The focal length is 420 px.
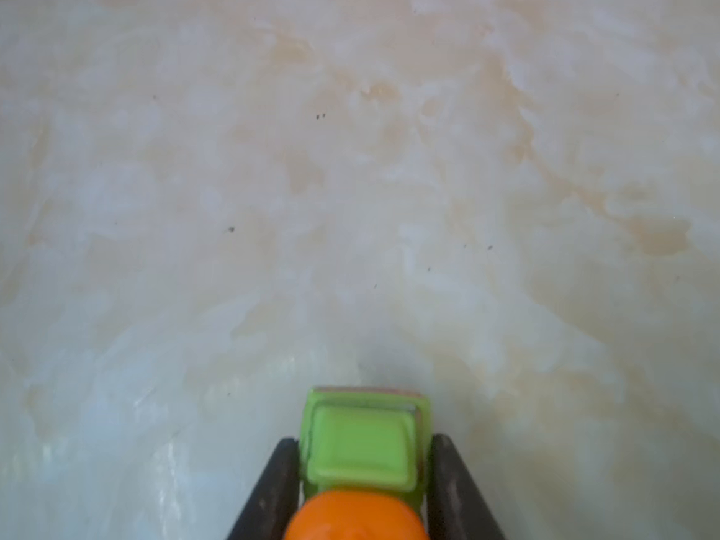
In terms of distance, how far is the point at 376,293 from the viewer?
141 mm

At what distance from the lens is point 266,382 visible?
135 mm

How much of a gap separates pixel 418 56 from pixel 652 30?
10.2 centimetres

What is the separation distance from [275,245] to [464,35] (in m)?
0.12

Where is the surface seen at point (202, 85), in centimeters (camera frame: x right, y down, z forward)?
(-7.0, -7.8, 17.9)

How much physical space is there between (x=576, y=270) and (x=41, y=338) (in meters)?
0.18

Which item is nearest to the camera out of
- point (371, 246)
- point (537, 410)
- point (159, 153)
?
point (537, 410)

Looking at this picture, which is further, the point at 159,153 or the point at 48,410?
the point at 159,153

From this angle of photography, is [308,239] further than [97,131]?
No

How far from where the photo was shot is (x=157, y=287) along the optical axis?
148 mm

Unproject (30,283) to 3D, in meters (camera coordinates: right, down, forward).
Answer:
(-0.119, 0.004, 0.152)

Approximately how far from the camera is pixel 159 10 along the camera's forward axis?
0.650ft

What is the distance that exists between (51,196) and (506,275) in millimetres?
176

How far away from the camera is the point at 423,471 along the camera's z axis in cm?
8.3

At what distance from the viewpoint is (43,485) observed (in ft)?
0.43

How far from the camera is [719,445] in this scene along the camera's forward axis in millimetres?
120

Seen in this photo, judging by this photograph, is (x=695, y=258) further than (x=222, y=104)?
No

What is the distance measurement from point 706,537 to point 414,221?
112 millimetres

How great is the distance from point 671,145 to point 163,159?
198 millimetres

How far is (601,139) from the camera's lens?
0.507 ft

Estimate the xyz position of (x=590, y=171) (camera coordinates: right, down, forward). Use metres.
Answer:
(0.085, -0.035, 0.150)

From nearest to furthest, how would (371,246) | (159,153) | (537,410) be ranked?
(537,410) → (371,246) → (159,153)

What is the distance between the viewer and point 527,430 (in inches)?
4.91
